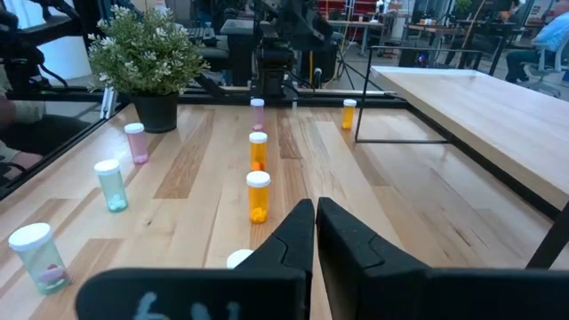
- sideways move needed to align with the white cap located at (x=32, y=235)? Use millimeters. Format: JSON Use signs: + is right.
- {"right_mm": -220}
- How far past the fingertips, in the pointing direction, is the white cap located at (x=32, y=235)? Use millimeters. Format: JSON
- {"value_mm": 100}
